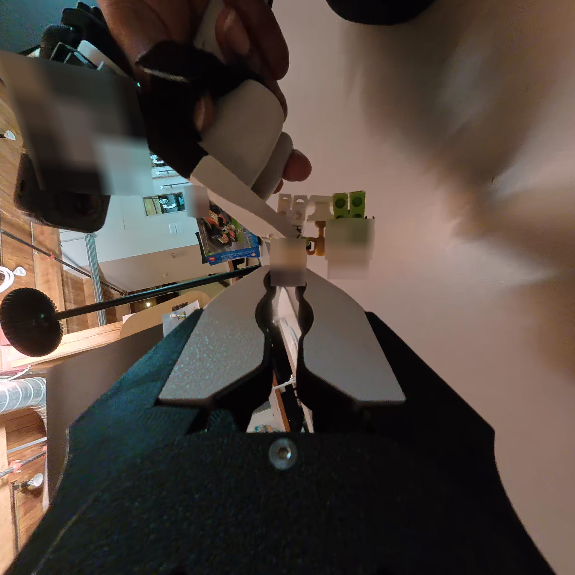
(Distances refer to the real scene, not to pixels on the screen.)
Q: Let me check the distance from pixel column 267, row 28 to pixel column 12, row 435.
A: ~448.9 centimeters
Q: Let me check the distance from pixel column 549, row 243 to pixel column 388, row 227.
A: ~8.8 centimeters
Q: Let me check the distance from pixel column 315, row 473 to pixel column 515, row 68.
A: ~14.6 centimeters
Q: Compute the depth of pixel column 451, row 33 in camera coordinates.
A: ~10.5 centimeters
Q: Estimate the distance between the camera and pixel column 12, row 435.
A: ~276.2 centimeters
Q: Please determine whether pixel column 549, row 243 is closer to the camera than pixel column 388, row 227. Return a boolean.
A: True
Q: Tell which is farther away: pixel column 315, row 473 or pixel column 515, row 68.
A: Pixel column 515, row 68
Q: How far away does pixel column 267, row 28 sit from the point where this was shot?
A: ~12.3 centimeters
